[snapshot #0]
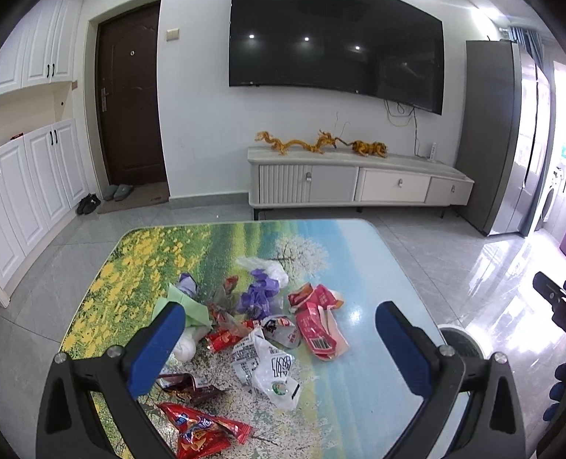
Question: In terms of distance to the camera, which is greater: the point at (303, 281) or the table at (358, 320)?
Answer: The point at (303, 281) is further away.

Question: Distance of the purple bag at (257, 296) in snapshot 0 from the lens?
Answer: 0.268 meters or so.

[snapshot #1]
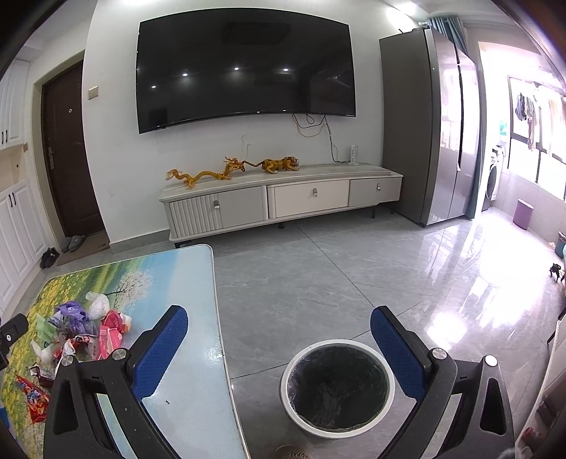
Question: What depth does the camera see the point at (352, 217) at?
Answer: The point at (352, 217) sits about 1.703 meters away.

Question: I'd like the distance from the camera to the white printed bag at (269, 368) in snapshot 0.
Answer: Somewhere near 0.185 meters.

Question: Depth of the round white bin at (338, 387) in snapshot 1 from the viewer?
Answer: I'd estimate 0.520 meters.

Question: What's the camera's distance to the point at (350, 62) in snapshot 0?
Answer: About 1.091 meters.

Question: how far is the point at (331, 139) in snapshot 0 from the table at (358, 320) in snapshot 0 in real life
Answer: About 1.255 meters apart.

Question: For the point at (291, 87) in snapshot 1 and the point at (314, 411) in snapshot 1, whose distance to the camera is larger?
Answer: The point at (291, 87) in snapshot 1, by depth.

